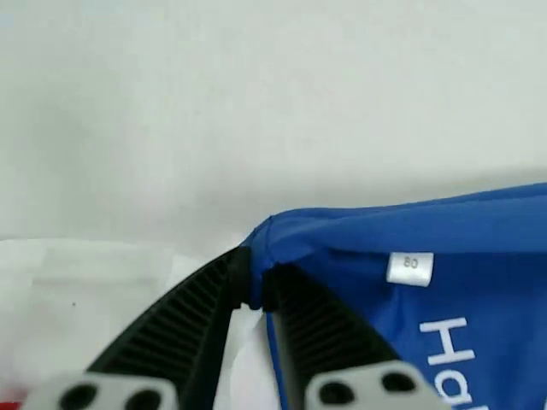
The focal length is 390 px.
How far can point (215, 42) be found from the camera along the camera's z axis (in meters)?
0.202

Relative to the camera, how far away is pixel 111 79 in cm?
20.5

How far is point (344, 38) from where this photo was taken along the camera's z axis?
19.3 cm

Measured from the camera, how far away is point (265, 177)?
18.5 centimetres

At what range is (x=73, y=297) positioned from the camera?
6.62 inches

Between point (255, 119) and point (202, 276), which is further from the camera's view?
point (255, 119)

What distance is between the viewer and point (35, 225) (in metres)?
0.194

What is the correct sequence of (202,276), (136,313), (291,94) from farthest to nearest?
(291,94) → (136,313) → (202,276)

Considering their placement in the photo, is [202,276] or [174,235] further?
[174,235]

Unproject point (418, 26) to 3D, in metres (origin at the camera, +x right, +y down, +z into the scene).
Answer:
(0.071, -0.087, 0.189)

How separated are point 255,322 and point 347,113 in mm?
106

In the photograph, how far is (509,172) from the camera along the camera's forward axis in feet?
0.562

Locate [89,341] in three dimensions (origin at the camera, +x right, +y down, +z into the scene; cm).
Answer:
(-7.6, 5.6, 16.0)

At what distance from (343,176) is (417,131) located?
40 mm

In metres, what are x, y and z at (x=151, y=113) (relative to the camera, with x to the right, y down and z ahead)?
(-0.062, -0.047, 0.199)

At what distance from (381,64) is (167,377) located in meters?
0.168

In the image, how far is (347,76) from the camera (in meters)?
0.189

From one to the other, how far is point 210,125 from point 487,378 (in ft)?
0.536

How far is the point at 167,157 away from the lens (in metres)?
0.193

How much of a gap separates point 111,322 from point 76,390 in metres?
0.096

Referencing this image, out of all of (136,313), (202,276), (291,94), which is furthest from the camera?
(291,94)

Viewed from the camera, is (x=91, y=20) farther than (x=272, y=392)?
Yes

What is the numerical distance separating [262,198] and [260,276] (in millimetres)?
64
